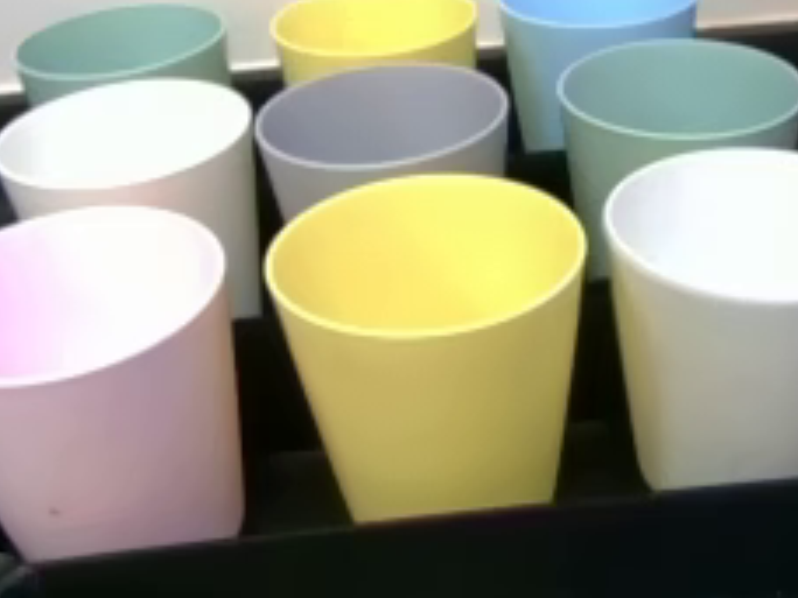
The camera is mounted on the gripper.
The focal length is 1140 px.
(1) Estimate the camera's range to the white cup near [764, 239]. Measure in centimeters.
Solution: Roughly 29.7 cm.
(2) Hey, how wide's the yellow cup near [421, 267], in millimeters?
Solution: Roughly 63 mm.
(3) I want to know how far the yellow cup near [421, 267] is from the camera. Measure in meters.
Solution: Roughly 0.302 m.
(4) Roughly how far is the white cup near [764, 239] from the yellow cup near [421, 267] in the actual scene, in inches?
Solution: Roughly 3.6 in.
